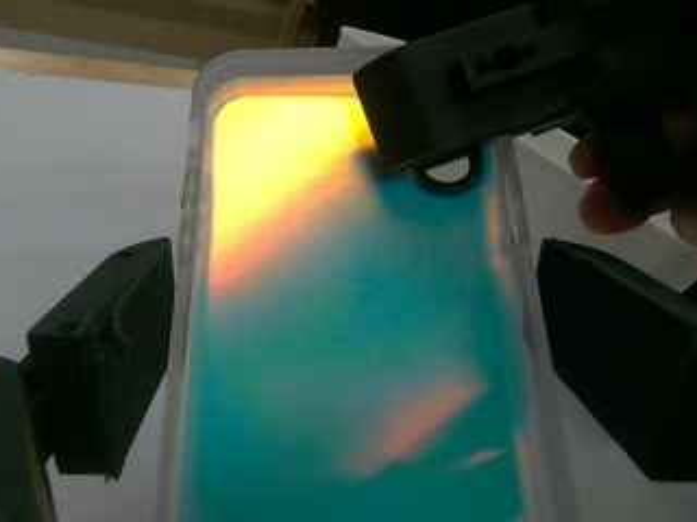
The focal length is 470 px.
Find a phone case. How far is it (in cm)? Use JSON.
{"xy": [360, 409], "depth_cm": 7.9}
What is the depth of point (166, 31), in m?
1.605
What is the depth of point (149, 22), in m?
1.564
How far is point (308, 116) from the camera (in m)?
0.099
